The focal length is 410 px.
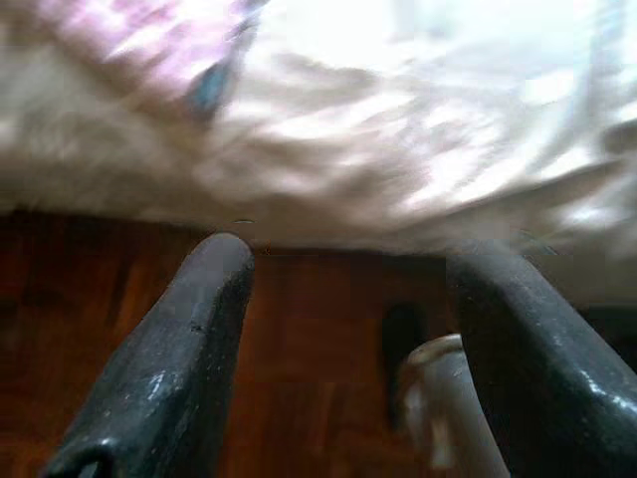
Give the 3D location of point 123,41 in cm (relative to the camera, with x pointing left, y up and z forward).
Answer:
(14.1, 14.5, 29.2)

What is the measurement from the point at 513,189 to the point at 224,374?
0.861 ft

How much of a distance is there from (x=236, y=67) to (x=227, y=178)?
0.275 ft

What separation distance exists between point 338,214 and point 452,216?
86 mm

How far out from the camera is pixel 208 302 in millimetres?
68

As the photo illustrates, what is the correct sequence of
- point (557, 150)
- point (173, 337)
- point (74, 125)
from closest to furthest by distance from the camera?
point (173, 337)
point (557, 150)
point (74, 125)

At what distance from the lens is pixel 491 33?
0.28 metres

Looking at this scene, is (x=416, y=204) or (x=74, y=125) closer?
(x=416, y=204)

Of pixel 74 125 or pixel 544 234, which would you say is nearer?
pixel 544 234

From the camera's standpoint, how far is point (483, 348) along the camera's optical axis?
0.08 metres

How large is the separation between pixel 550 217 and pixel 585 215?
0.02m

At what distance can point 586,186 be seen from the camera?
269 mm

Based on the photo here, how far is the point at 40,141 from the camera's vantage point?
0.35m

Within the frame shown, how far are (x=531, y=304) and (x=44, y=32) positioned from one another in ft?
1.32

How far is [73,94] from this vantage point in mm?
324

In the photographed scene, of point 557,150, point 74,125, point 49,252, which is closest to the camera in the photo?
point 557,150

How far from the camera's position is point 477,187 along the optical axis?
0.28 meters

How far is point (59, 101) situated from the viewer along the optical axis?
12.93 inches

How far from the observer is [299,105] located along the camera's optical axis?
293mm

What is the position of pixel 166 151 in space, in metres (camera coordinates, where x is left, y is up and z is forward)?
(0.121, 0.070, 0.322)

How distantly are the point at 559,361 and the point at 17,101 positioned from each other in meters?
0.42

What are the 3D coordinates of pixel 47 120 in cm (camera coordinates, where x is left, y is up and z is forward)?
(22.7, 9.9, 33.6)

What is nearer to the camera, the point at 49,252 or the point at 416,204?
the point at 416,204
